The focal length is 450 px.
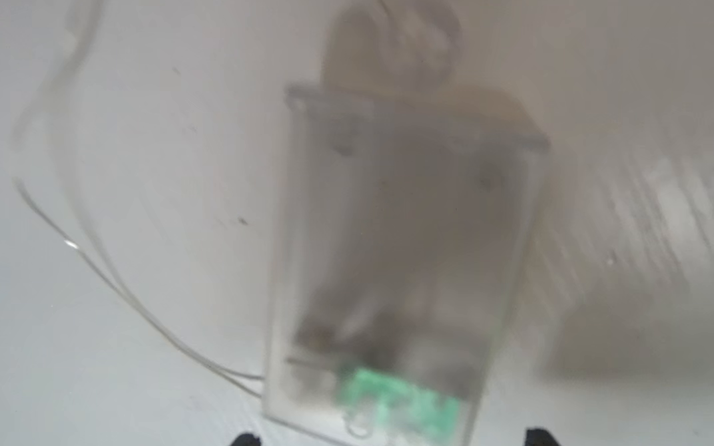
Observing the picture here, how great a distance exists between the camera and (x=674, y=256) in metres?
0.096

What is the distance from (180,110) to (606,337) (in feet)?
0.389

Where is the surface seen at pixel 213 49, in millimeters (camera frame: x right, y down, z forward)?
(-34, -40, 109)

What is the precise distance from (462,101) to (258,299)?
75 millimetres

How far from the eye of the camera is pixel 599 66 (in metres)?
0.088

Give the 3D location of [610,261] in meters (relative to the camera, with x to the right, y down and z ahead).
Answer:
(0.059, 0.008, 0.100)

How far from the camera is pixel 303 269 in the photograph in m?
0.122

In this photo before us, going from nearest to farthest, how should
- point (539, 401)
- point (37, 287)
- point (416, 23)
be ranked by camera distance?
point (416, 23) → point (539, 401) → point (37, 287)

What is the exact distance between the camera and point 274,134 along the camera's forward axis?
0.112m

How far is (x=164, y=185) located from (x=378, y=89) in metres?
0.065

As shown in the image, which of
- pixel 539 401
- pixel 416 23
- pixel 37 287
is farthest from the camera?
pixel 37 287

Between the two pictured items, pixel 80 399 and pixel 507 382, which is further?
pixel 80 399

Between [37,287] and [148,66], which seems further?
[37,287]

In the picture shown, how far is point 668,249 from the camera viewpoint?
0.315 ft

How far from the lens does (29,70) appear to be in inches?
4.92

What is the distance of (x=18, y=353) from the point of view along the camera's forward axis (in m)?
0.160

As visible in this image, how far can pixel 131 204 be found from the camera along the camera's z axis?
13.0 cm

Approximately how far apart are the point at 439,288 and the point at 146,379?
0.327 feet

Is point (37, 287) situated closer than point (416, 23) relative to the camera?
No

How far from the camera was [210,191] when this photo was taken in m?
0.122

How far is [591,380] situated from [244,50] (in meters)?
0.114

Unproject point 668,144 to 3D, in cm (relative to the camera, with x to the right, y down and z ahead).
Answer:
(6.5, -1.6, 8.9)

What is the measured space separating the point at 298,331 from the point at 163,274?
4.3 centimetres
